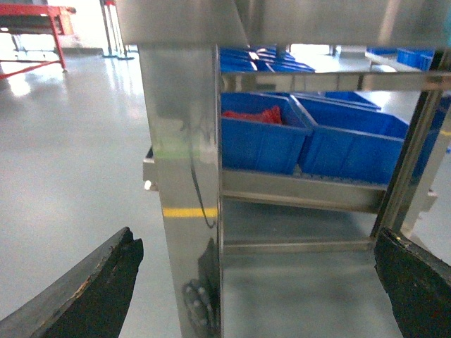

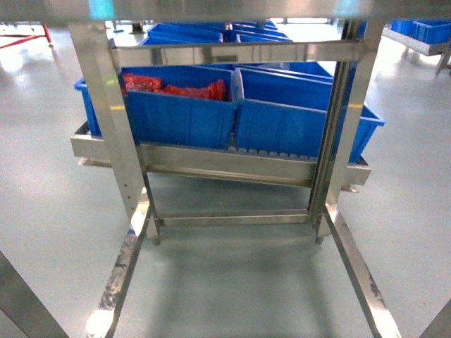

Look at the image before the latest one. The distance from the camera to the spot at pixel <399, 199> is 852 mm.
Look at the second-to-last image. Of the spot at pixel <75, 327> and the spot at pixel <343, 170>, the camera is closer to the spot at pixel <75, 327>.
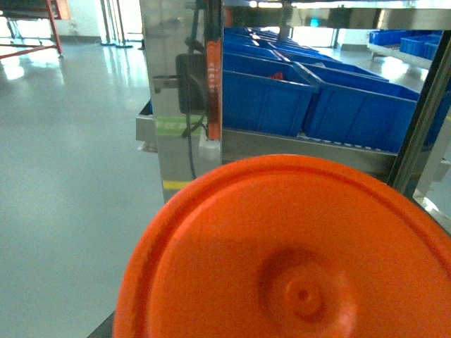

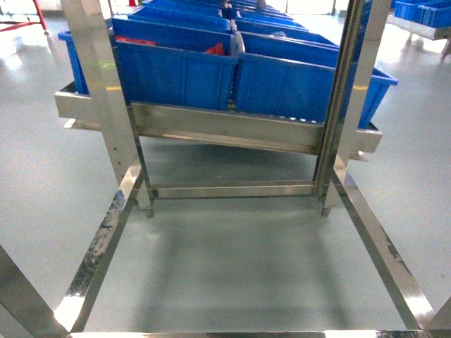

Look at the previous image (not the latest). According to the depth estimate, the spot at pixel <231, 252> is 77 mm from the camera.
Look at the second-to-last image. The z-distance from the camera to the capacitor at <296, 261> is 77 mm.
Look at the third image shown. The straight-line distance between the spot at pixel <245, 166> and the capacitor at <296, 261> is 31 mm.
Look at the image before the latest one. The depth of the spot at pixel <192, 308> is 70 mm.
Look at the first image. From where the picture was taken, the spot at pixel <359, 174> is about 979 mm away.
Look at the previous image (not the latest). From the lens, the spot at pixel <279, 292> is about 73 mm away.
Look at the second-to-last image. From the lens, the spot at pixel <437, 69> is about 696 mm away.
